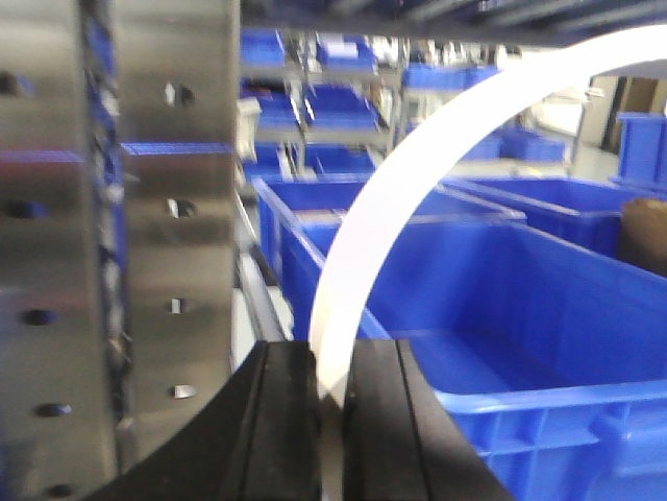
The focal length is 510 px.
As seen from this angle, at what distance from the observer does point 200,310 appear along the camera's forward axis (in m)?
0.239

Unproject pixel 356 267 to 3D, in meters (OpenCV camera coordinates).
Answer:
(0.006, 0.008, 0.098)

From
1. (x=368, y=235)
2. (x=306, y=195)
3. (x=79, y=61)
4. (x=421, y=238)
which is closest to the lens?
(x=368, y=235)

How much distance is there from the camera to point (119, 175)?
0.700 feet

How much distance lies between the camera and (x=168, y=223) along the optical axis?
0.732 ft

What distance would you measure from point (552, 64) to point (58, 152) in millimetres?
173

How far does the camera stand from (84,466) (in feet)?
0.788

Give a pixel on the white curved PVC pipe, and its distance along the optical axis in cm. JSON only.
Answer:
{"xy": [417, 188], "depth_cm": 10.7}

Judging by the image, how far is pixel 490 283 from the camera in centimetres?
72.3

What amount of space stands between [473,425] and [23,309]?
0.214 meters

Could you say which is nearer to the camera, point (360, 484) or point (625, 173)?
point (360, 484)

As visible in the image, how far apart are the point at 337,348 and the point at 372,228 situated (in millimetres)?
27

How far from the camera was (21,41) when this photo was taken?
18.5 cm

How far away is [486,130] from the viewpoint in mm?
110

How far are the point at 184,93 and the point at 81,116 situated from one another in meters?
0.040

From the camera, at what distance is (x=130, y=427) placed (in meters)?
0.252

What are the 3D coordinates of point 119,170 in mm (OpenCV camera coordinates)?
(-83, -23, 213)

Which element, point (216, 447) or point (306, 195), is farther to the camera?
point (306, 195)
